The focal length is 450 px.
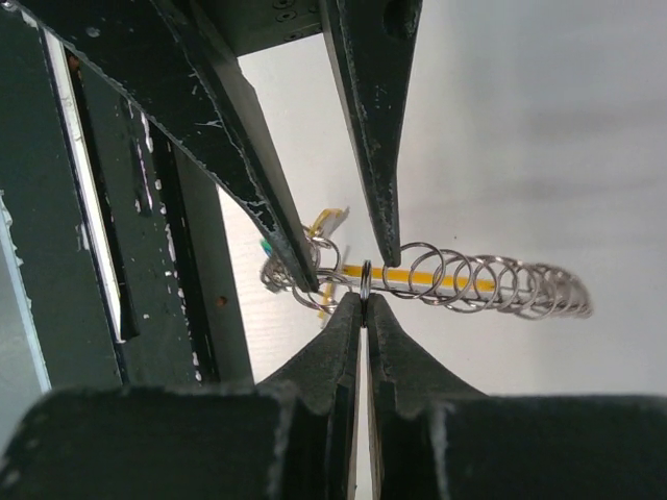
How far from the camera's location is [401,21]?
91 mm

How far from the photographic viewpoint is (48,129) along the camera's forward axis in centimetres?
33.1

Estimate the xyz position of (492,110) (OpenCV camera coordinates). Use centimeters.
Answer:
(10.9, -9.5, 29.8)

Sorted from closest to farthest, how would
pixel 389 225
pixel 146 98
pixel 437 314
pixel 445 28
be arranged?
pixel 146 98 < pixel 389 225 < pixel 445 28 < pixel 437 314

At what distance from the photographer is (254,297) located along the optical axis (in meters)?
0.339

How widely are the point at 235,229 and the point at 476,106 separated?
19.1 cm

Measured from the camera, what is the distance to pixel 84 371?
1.177 feet

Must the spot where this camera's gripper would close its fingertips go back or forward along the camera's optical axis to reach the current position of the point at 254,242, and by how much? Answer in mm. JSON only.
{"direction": "forward", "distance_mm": 183}

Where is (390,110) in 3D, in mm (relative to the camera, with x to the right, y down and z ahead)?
(14, -33, 107)

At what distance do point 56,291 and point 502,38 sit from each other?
0.369 metres

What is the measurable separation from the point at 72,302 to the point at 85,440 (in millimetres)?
366

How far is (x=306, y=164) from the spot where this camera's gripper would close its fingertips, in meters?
0.189

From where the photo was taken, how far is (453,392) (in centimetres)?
7.1

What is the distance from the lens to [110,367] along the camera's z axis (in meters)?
0.355

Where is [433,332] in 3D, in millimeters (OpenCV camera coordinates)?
(74, 61, 328)

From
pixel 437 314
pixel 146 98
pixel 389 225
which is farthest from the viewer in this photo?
pixel 437 314

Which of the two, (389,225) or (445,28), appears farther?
(445,28)

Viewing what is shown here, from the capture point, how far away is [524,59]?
290 mm

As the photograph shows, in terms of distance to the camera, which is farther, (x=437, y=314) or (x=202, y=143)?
(x=437, y=314)

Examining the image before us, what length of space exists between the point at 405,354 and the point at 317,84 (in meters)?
0.257

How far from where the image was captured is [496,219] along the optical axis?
30.9 cm

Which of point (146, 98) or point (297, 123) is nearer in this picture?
point (146, 98)

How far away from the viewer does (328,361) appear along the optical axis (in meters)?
0.089

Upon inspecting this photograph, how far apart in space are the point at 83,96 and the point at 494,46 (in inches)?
11.40

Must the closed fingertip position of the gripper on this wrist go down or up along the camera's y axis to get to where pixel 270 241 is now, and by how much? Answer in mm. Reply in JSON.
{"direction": "up", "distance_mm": 20}

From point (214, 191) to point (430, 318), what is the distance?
183 millimetres

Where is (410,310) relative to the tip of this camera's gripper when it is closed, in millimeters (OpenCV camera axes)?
(47, 28, 178)
